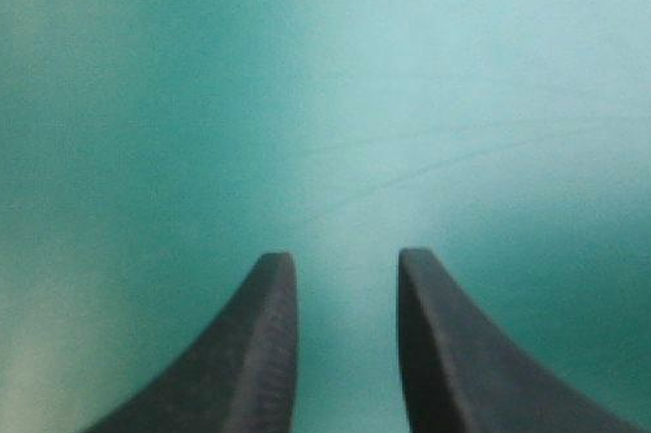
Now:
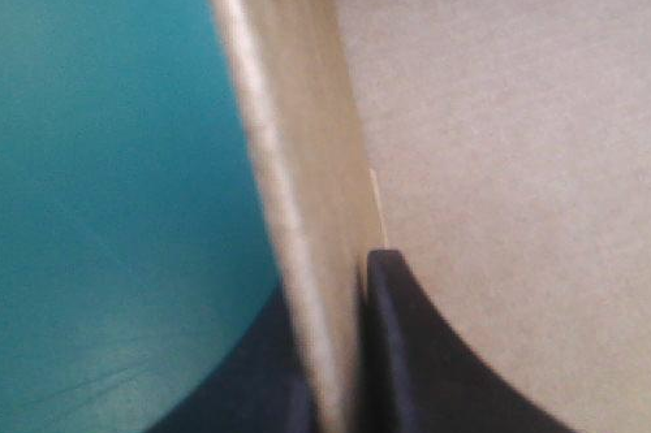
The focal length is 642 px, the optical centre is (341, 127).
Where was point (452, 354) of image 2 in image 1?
on the gripper
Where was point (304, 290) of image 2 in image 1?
moved
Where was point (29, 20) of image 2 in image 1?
out of view
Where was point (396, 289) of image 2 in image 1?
on the gripper
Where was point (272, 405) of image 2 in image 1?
on the gripper
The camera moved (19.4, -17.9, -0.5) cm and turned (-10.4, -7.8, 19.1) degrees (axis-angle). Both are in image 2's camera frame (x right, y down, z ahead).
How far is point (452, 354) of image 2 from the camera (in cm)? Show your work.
Same point in image 1: it moves with the camera, so can't triangulate
Depth by eye ≈ 8.1 cm
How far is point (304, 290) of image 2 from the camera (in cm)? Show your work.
Same point in image 1: it moved, so can't triangulate
Depth by eye ≈ 9.3 cm
